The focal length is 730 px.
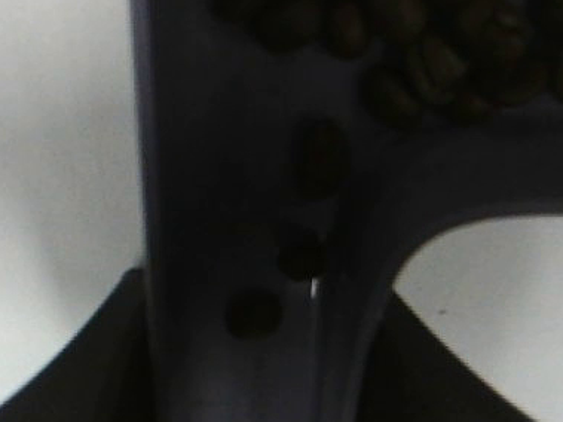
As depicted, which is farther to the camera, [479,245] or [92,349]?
[479,245]

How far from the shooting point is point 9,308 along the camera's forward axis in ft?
0.42

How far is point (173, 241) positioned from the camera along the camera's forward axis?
12.0 cm

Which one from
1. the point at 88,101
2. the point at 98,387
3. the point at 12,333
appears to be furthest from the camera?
the point at 12,333

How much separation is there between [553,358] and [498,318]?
15mm

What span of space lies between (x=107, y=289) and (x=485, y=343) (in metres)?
0.07

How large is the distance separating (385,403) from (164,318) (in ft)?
0.13

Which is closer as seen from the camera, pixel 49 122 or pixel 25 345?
pixel 49 122

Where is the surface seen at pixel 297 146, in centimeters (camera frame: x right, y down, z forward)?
(0.3, -1.0, 11.2)

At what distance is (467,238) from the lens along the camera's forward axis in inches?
4.85

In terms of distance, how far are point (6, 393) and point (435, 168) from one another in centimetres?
8.9

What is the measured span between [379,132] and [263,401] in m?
0.06

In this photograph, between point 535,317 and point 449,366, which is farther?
point 535,317

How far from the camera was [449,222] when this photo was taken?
119mm

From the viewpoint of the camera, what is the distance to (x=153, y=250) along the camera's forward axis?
12.1 centimetres

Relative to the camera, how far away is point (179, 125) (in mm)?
109

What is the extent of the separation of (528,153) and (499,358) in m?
0.04

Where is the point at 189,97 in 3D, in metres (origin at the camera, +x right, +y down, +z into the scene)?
(-0.014, -0.017, 0.107)

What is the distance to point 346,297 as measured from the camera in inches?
4.51

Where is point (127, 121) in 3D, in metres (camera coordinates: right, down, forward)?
(-0.023, -0.013, 0.108)

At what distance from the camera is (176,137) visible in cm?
11.0

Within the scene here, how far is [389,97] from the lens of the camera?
0.11 m

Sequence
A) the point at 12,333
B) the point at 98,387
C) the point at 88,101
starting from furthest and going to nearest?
the point at 12,333
the point at 88,101
the point at 98,387
